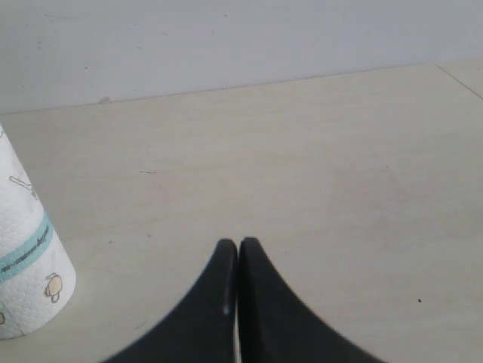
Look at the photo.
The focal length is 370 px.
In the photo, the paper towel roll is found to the left of the gripper.
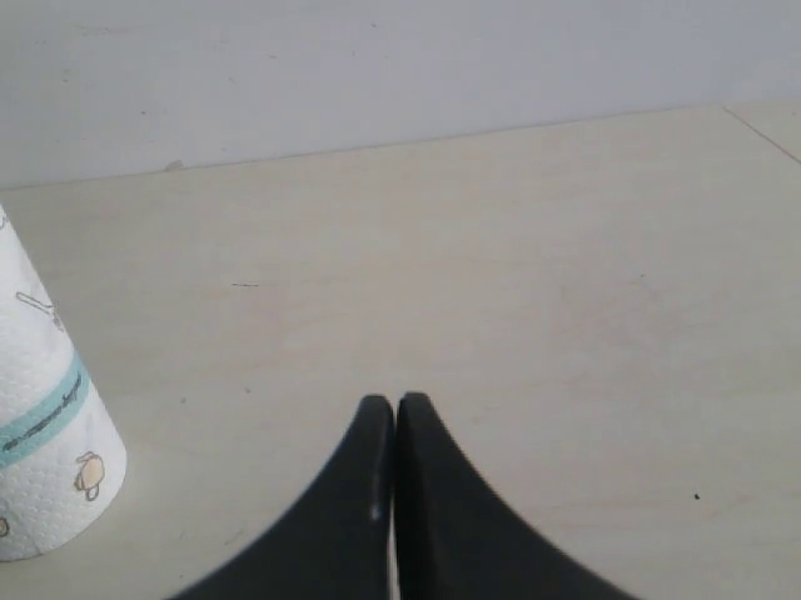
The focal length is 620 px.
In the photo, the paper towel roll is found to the left of the gripper.
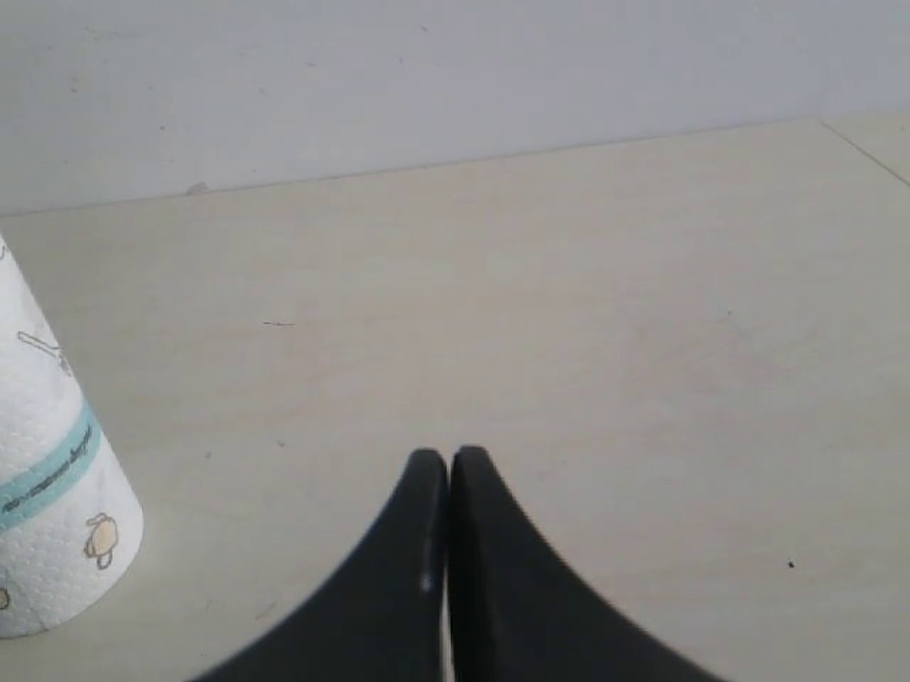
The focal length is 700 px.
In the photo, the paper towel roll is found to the left of the gripper.
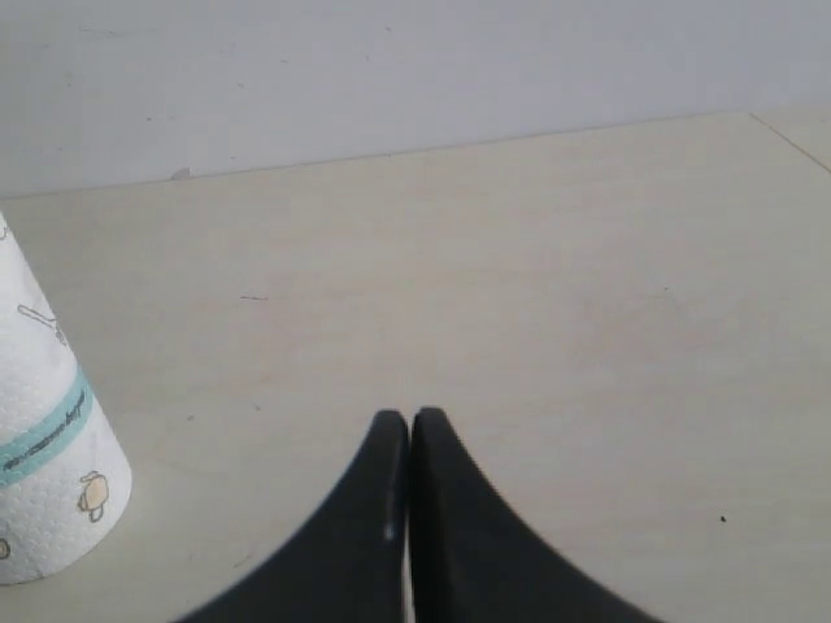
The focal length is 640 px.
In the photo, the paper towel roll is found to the left of the gripper.
